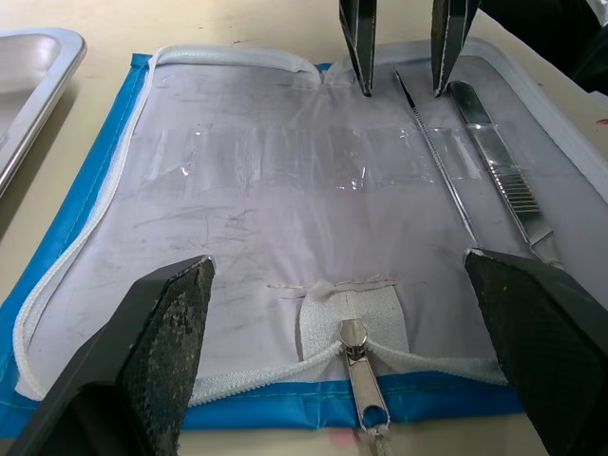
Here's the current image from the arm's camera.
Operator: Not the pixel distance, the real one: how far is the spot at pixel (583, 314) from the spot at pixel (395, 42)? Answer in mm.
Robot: About 181 millimeters
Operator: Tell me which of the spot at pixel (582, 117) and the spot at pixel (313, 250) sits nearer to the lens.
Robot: The spot at pixel (313, 250)
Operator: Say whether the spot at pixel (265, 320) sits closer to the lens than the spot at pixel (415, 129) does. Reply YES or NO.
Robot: YES
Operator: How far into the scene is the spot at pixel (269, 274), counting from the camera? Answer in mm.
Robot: About 109 millimeters
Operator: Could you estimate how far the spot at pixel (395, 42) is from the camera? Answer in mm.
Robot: About 201 millimeters
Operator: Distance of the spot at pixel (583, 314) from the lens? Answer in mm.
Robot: About 61 millimeters
